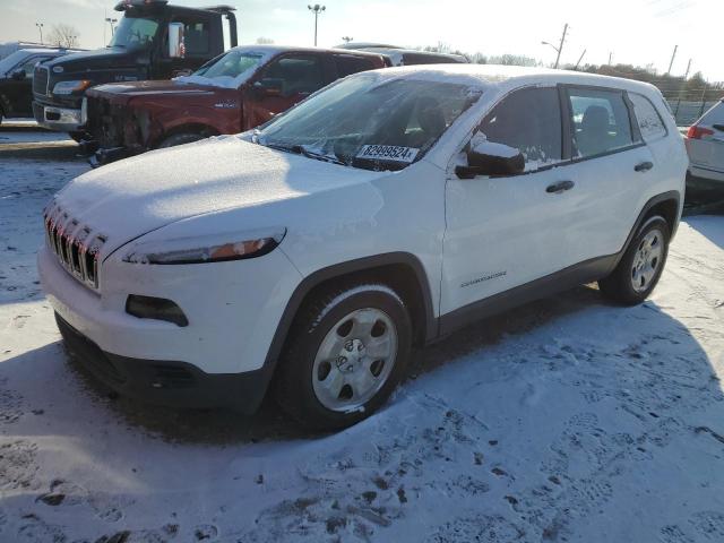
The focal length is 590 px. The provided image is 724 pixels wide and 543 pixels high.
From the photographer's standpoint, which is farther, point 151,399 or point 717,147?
point 717,147

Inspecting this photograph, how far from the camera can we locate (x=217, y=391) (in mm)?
2438

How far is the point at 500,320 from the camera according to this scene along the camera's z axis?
171 inches

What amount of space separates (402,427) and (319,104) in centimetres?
220

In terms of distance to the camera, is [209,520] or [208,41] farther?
[208,41]

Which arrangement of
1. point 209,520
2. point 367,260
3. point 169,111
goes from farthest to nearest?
1. point 169,111
2. point 367,260
3. point 209,520

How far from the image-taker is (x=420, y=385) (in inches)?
132

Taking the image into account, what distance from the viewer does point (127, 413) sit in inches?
114

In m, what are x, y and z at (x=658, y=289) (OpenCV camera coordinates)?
(2.63, 0.16, 5.23)

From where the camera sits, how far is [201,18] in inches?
371

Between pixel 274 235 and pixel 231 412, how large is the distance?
1.08 meters

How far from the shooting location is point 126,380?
2.46m

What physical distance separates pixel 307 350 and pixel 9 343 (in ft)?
6.62

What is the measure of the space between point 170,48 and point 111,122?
2960mm

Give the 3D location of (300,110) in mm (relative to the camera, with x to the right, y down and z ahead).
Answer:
(-421, -1101, 4027)

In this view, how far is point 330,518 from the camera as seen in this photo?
2318 millimetres

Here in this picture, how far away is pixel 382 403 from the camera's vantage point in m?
3.07

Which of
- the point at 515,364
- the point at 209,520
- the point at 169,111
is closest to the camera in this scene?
the point at 209,520

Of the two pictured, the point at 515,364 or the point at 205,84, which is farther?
the point at 205,84

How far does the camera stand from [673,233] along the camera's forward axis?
16.1 ft

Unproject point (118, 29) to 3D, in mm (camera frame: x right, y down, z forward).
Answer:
(-4035, -3998, 9758)

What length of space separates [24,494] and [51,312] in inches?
70.6

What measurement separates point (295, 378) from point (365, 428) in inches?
20.7
